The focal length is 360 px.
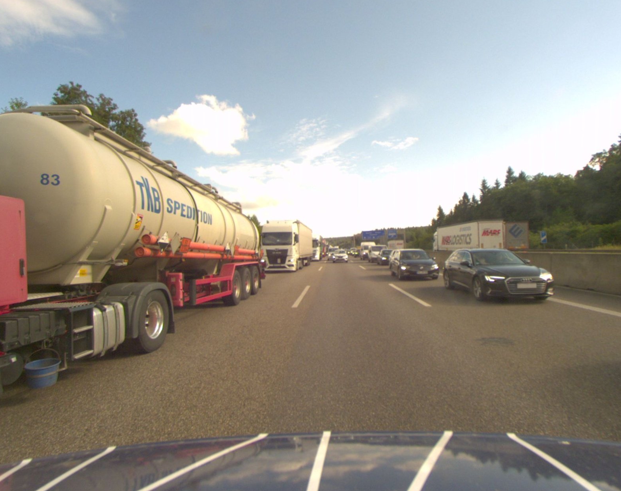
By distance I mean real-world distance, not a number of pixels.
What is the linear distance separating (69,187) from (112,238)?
98cm

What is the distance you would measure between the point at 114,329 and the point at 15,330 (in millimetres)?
1117

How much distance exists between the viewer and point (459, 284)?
11.3 m

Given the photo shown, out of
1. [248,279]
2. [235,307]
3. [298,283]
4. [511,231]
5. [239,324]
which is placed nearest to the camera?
[239,324]

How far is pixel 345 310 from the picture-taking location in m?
9.88

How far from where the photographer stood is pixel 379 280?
60.5 ft

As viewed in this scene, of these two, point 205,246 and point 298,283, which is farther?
point 298,283

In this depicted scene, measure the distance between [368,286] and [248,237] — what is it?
5787 millimetres

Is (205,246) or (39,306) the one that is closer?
(39,306)

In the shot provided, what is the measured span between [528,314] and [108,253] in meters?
8.84

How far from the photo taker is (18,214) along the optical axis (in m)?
4.44

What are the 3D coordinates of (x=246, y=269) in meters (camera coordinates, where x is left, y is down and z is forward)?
(2.22, 0.87, 12.83)

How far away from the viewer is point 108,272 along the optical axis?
5645 mm

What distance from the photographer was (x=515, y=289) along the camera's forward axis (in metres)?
8.78

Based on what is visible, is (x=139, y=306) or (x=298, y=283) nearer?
(x=139, y=306)

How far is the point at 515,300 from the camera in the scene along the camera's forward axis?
894 centimetres

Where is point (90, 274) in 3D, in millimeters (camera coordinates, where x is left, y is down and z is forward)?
(2911, 390, 4932)

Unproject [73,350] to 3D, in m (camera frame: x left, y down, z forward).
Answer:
(2.73, 1.22, 4.28)

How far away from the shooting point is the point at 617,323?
704 centimetres

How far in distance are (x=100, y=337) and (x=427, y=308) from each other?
7743 mm

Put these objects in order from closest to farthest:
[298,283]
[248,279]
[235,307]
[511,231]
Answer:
[235,307] < [248,279] < [298,283] < [511,231]

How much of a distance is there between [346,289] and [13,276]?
1223 cm

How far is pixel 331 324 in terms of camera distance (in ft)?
26.7
